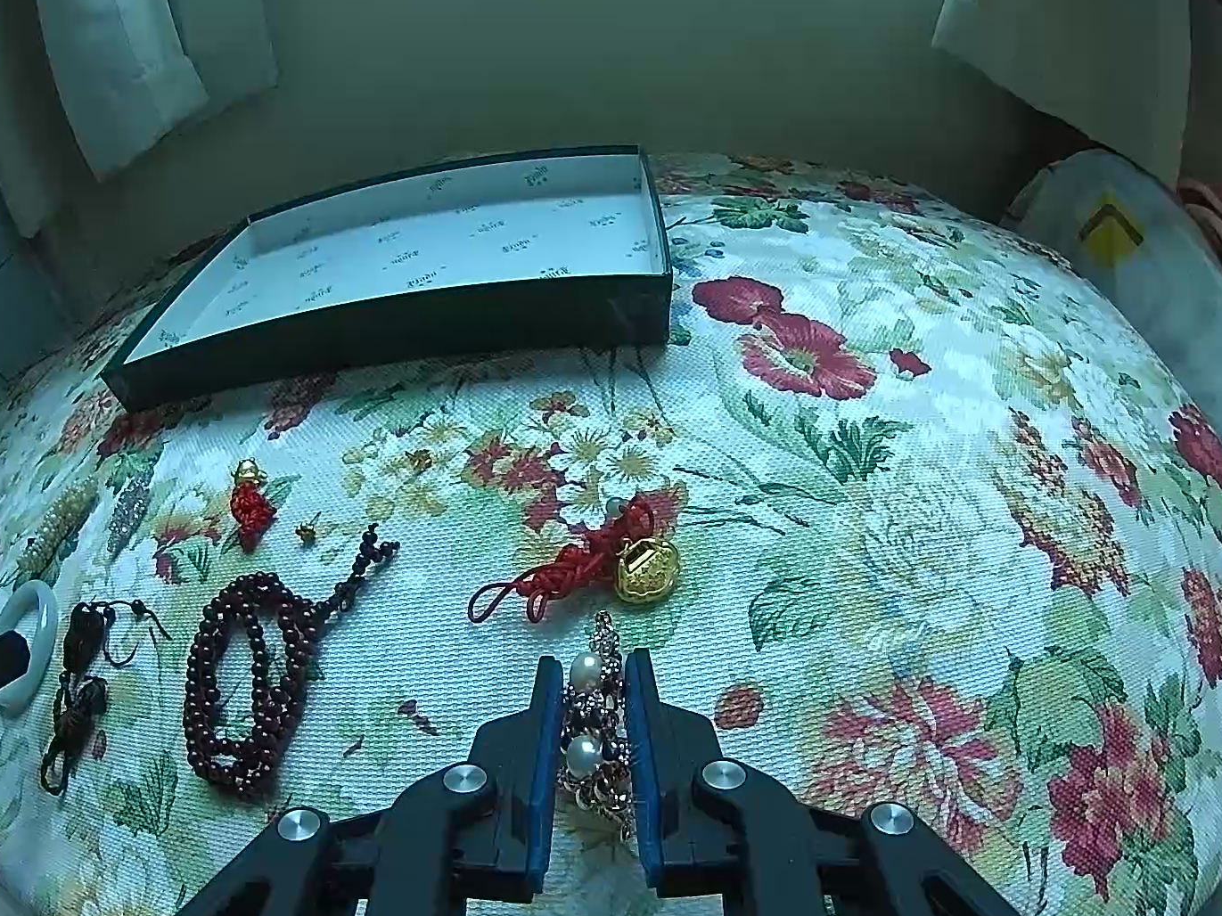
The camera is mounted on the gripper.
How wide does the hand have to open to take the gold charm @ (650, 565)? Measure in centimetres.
1.8

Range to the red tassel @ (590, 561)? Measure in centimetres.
15.4

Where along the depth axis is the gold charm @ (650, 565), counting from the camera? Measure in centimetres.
15.6

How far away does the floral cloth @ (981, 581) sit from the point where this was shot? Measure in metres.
0.153

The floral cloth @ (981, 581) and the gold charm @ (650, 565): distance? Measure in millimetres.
116

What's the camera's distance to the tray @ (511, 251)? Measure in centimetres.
28.6

